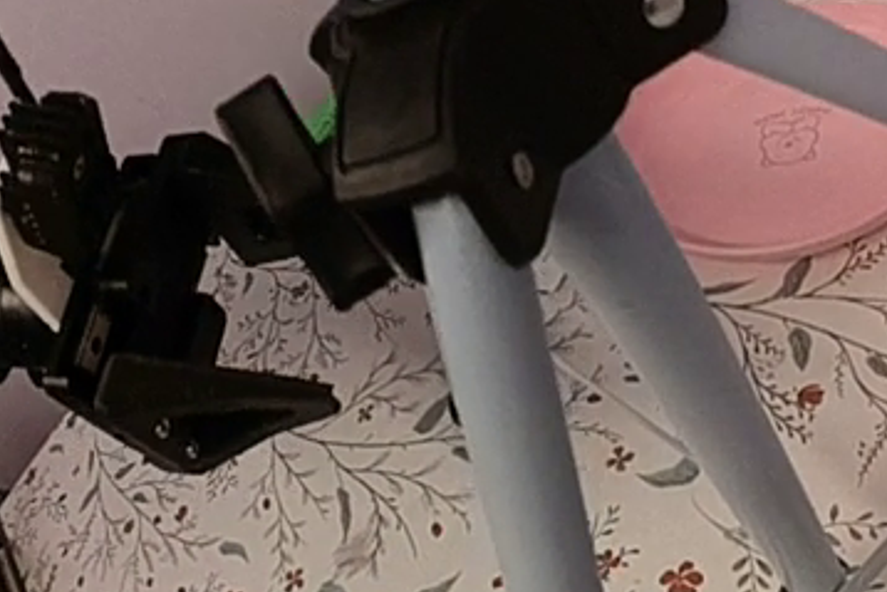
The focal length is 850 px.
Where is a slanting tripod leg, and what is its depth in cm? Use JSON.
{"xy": [481, 298], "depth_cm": 9.7}
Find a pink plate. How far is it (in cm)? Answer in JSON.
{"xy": [761, 172], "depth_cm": 43.0}
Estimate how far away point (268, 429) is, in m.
0.28
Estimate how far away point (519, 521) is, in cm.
10.4
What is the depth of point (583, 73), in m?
0.10
